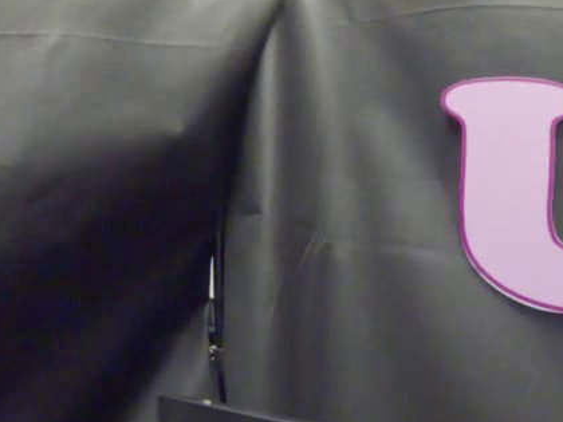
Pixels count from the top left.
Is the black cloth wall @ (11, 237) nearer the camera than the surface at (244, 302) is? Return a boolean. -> true
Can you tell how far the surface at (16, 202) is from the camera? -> It's roughly 30.0 cm from the lens.
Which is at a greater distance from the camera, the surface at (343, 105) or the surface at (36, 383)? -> The surface at (343, 105) is farther.
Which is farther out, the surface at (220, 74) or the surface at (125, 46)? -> Farther: the surface at (220, 74)
